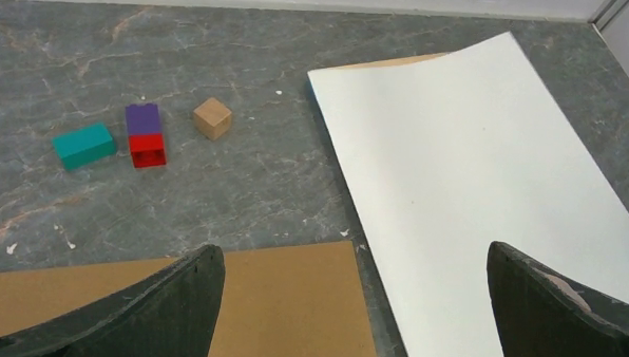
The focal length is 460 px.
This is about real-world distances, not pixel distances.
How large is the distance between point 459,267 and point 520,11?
0.53 metres

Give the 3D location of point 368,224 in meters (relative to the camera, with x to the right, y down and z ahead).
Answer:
(0.062, 0.052, 0.507)

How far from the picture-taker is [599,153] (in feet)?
2.14

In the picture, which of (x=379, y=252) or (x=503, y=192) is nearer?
(x=379, y=252)

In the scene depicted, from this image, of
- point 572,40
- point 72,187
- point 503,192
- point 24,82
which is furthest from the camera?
point 572,40

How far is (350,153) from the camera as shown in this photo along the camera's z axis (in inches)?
21.83

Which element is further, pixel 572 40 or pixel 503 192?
pixel 572 40

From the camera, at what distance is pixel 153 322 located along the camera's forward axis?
10.1 cm

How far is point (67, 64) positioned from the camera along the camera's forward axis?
0.55m

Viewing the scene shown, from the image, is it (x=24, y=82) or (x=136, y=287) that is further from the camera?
(x=24, y=82)

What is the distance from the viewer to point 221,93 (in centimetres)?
56.9

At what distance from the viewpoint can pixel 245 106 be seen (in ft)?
1.86

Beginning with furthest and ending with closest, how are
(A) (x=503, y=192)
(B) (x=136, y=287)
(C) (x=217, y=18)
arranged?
1. (C) (x=217, y=18)
2. (A) (x=503, y=192)
3. (B) (x=136, y=287)

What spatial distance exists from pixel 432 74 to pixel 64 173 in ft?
1.56

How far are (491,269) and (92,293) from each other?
0.39 meters

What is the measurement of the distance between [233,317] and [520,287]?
362 mm

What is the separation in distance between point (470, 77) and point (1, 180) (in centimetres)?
58.6

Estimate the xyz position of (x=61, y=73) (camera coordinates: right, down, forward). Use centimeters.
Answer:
(-28.0, -11.6, 54.1)

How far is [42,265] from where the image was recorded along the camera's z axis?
432 mm

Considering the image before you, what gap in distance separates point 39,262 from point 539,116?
0.64m

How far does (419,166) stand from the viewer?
56.8 centimetres

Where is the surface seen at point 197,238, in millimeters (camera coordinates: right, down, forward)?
(-116, 61, 472)

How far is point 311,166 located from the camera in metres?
0.54
